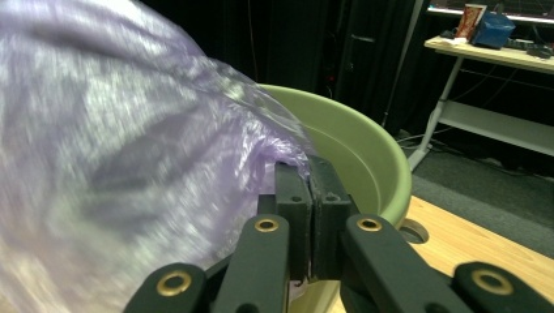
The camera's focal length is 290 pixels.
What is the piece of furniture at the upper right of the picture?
A desk or table
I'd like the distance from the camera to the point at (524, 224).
Approximately 54.9 in
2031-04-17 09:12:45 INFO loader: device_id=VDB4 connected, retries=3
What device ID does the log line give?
VDB4
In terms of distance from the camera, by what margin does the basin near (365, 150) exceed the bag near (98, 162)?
Approximately 4.2 in
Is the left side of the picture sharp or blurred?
Blurred
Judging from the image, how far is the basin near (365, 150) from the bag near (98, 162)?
Approximately 7.1 in
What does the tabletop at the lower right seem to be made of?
Light-coloured wood
